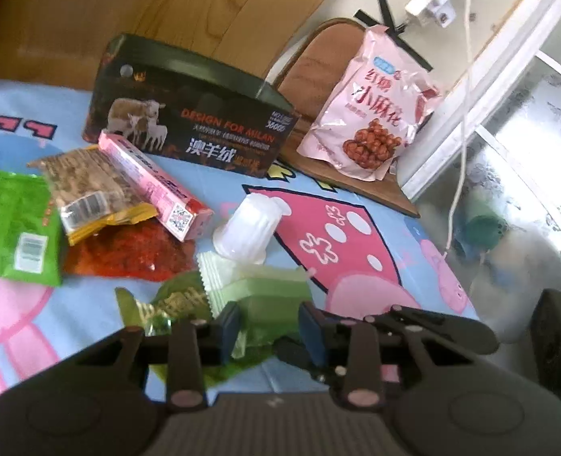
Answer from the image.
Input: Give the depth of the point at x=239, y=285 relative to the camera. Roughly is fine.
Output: Looks like 0.16 meters.
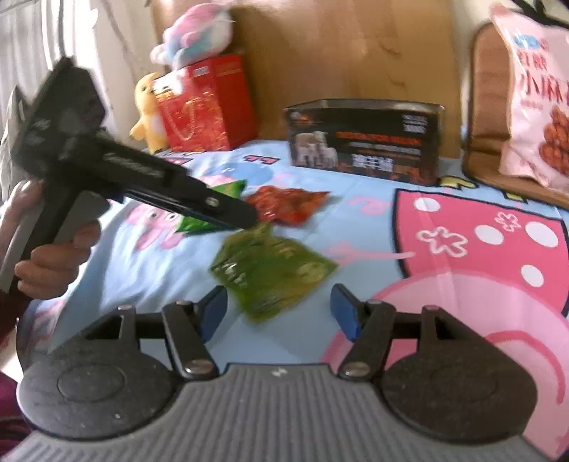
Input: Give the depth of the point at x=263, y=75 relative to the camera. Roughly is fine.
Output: Looks like 0.48 meters.
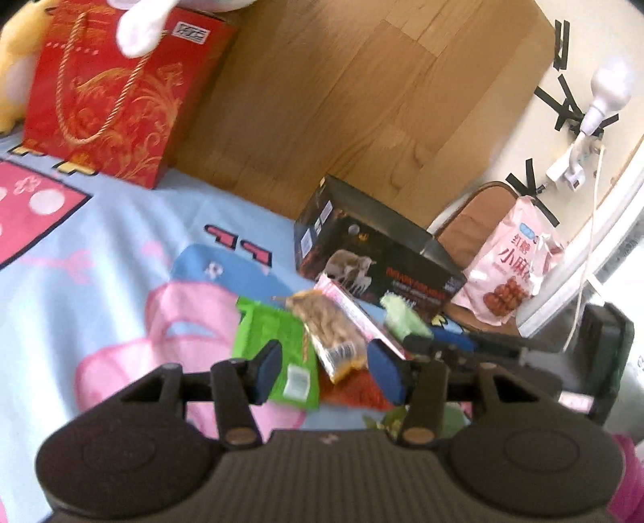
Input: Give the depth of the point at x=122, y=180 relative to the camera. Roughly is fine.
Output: Looks like 0.25 meters.
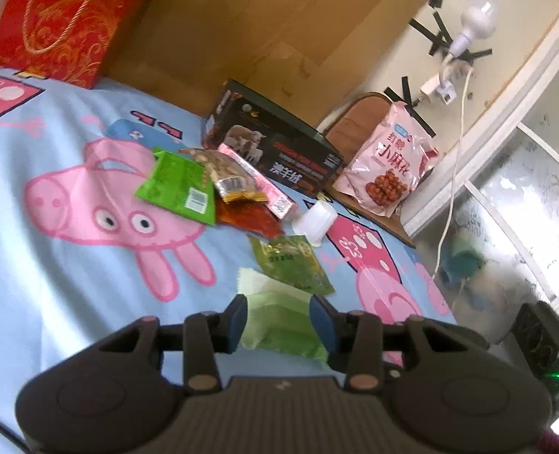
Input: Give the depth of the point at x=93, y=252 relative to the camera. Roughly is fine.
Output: Looks like 0.14 meters.
